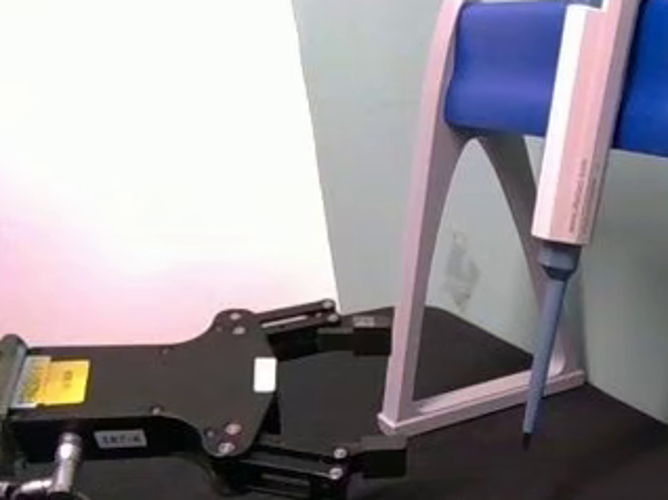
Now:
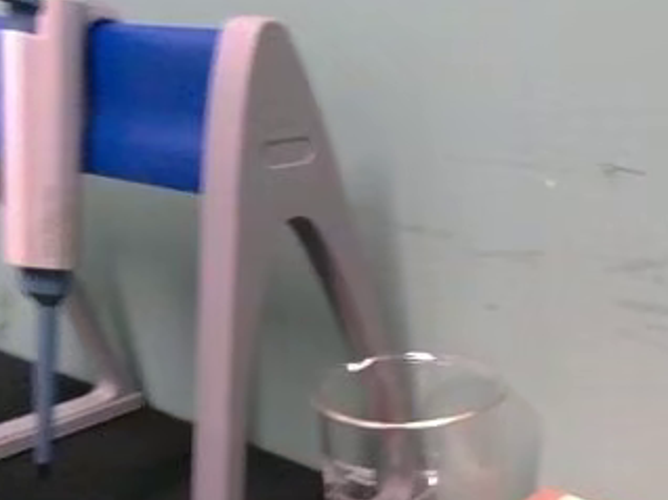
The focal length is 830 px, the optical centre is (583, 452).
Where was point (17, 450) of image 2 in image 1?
[484, 412]
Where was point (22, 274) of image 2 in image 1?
[542, 247]
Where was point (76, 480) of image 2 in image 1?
[532, 448]
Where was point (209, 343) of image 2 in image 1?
out of view
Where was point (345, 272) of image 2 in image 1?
out of view
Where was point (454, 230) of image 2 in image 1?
out of view
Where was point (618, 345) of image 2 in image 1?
out of view
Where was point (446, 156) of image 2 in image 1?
out of view
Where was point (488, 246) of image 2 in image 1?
out of view
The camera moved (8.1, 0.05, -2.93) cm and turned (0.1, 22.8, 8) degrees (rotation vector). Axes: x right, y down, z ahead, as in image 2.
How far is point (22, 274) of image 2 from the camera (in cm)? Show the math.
Match in image 1: (542, 247)
Lens distortion: too large to triangulate
Depth by eye ≈ 38.6 cm
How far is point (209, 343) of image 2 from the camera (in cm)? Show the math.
Match in image 1: out of view, so can't triangulate
Depth by eye ≈ 36.1 cm
